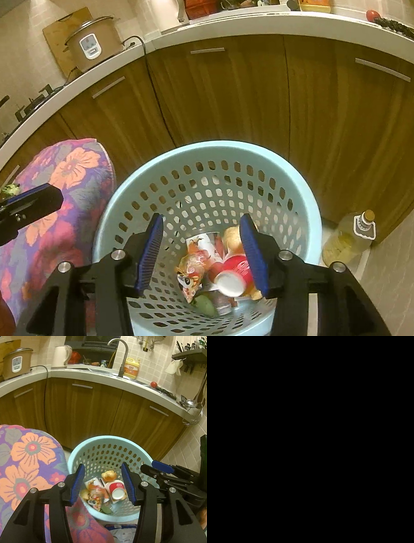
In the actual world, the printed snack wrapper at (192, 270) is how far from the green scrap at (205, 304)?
6.9 centimeters.
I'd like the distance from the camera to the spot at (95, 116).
58.4 centimeters.
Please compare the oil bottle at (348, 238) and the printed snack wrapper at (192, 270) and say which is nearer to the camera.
The printed snack wrapper.
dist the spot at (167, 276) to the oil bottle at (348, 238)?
59.6 centimeters.
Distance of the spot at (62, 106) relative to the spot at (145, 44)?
38.5 centimeters.
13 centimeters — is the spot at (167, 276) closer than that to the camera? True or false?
False.
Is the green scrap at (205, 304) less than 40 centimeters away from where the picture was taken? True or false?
True.
